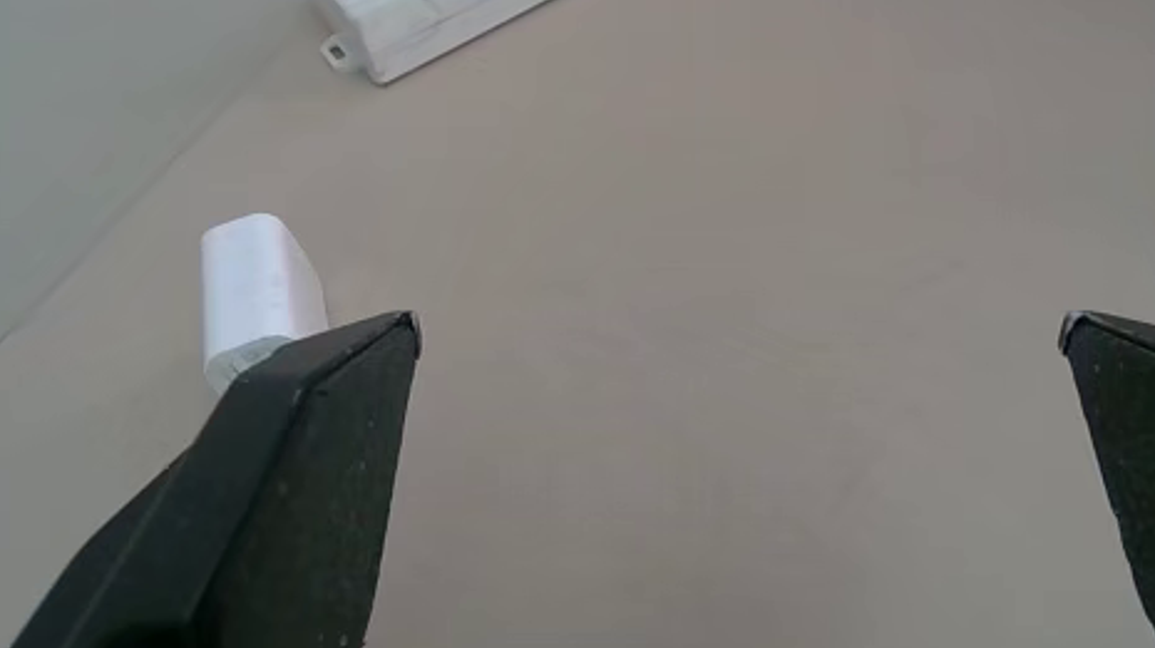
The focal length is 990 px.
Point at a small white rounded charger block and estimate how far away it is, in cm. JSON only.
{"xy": [254, 294], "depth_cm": 24.0}
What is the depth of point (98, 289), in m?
0.295
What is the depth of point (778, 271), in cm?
26.0
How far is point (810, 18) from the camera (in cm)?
32.7
